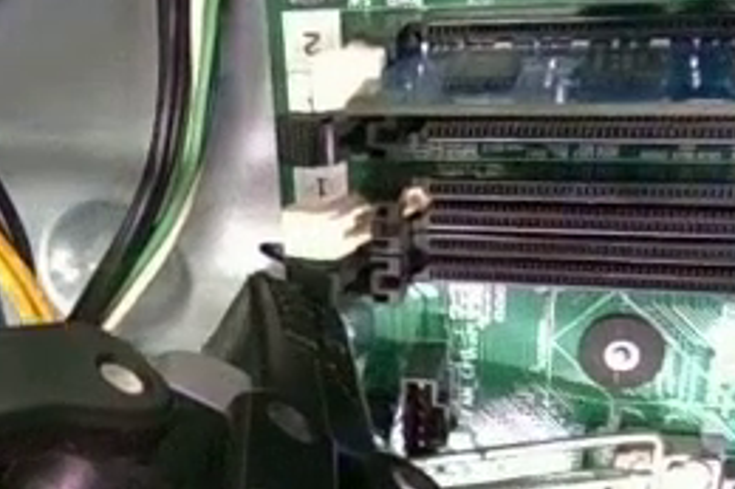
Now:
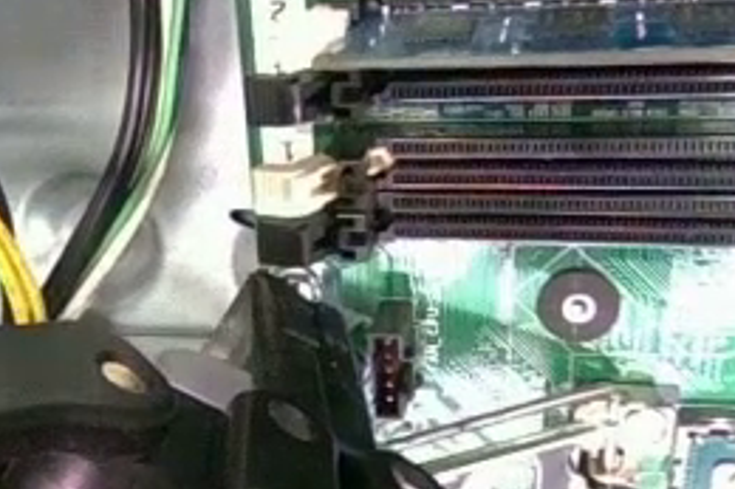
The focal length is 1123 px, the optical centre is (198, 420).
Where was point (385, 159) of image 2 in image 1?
[422, 199]
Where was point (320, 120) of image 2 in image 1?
[355, 158]
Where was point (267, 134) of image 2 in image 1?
[299, 172]
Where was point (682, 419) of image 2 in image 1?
[728, 472]
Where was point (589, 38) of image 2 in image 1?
[639, 84]
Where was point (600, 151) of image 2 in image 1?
[648, 196]
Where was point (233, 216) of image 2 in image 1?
[262, 249]
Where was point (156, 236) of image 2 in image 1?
[184, 269]
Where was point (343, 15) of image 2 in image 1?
[380, 53]
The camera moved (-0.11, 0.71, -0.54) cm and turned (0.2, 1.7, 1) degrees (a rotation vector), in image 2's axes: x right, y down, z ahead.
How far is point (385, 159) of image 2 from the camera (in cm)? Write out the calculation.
Same point in image 1: (422, 199)
Lens distortion: small
Without the rotation = (422, 199) rotated by (-0.2, -1.7, -1) degrees = (384, 201)
Parallax in y = 201 - 159 = 42 px
Pixels from centre = 201 - 420 = -219 px
Depth = (focal length * move down - pixels from centre * move ahead) / parallax = (1123 * 0.71 - (-219) * (-0.54)) / 42 = (797.33 - 118.26) / 42 = 679.07 / 42 = 16.2 cm
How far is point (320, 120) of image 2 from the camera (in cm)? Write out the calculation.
Same point in image 1: (355, 158)
Lens distortion: small
Without the rotation = (355, 158) rotated by (-0.2, -1.7, -1) degrees = (317, 161)
Parallax in y = 161 - 120 = 41 px
Pixels from centre = 161 - 420 = -259 px
Depth = (focal length * move down - pixels from centre * move ahead) / parallax = (1123 * 0.71 - (-259) * (-0.54)) / 41 = (797.33 - 139.86) / 41 = 657.47 / 41 = 16.0 cm
